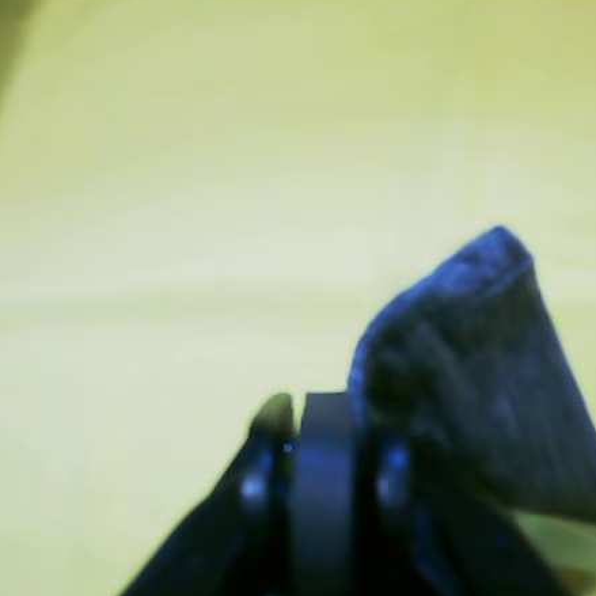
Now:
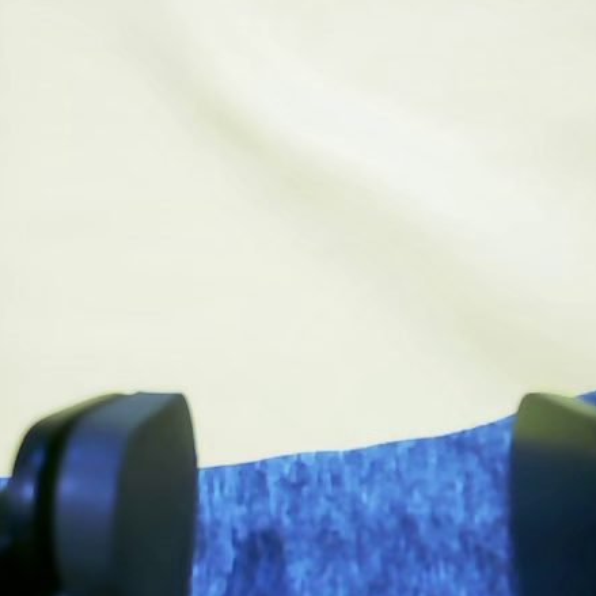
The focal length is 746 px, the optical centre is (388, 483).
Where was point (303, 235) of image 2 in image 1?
out of view
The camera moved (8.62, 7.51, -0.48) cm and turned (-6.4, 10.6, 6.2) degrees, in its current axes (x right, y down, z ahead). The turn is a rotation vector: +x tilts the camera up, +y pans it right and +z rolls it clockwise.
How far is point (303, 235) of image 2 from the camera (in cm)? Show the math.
Match in image 1: out of view, so can't triangulate
Depth by eye: about 17.4 cm
